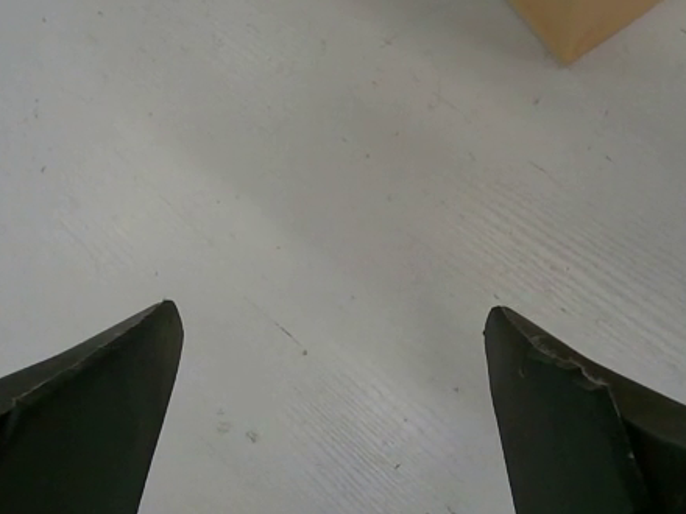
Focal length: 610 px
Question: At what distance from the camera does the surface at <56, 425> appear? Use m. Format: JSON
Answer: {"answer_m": 0.090}

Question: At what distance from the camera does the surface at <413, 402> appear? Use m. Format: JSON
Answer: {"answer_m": 0.275}

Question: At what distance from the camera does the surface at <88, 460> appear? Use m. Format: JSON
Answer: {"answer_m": 0.101}

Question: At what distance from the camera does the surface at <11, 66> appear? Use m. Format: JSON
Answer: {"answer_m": 0.357}

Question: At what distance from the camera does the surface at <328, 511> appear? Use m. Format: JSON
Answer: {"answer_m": 0.280}

